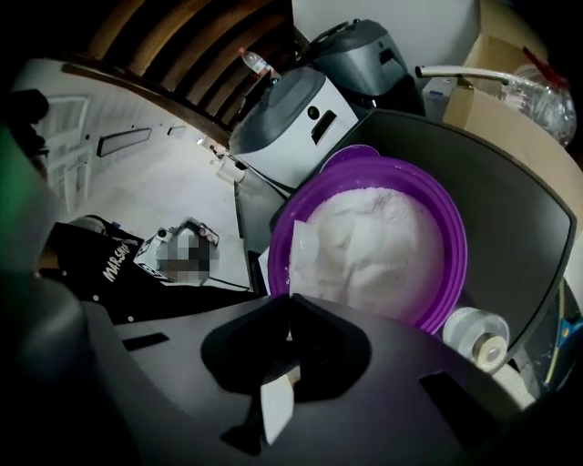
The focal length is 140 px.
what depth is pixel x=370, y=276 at 10.7 centimetres.
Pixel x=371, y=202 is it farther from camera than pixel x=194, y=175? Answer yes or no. No.
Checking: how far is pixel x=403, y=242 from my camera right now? 9.5 centimetres.
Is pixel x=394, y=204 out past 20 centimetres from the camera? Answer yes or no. No.
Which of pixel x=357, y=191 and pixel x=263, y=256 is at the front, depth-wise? Pixel x=357, y=191.
